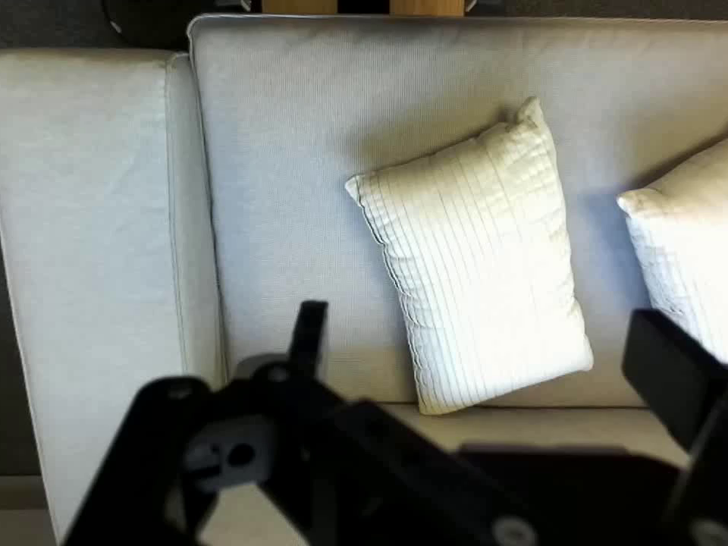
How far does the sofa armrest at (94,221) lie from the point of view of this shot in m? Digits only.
0.746
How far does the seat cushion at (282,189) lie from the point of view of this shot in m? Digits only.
0.831
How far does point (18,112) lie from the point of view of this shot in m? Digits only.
0.701
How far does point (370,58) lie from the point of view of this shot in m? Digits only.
0.776
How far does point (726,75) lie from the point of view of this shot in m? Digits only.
0.804
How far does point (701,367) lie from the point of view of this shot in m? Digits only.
0.125
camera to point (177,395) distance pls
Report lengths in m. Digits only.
0.106
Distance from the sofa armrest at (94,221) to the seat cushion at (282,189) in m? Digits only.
0.261
